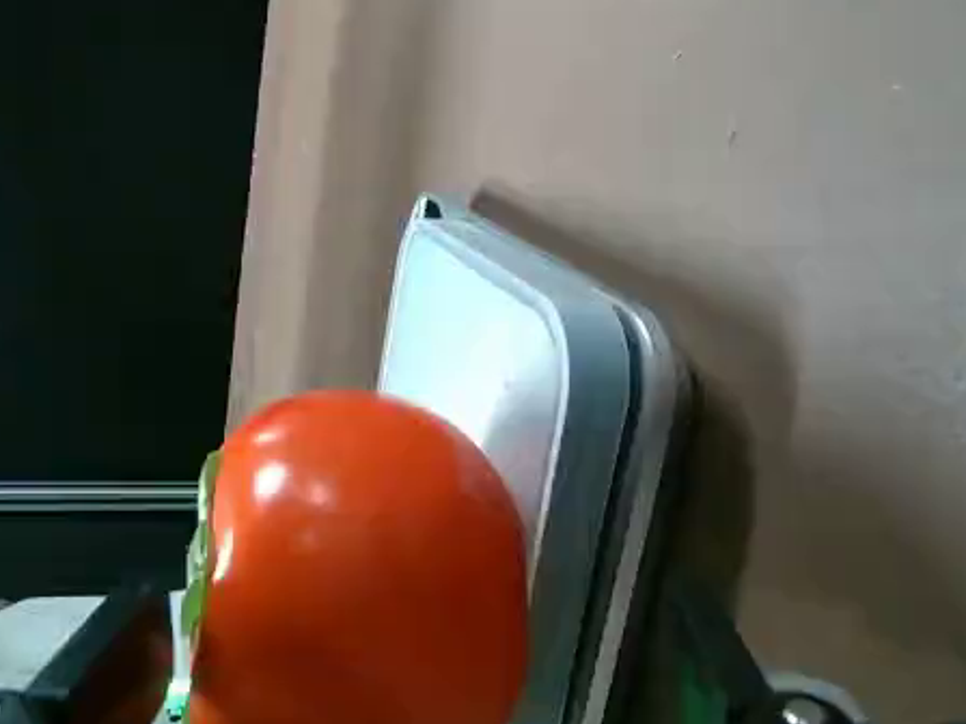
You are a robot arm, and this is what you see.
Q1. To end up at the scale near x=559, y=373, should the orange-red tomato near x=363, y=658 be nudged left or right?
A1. right

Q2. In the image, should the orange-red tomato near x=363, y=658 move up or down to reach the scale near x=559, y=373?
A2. up

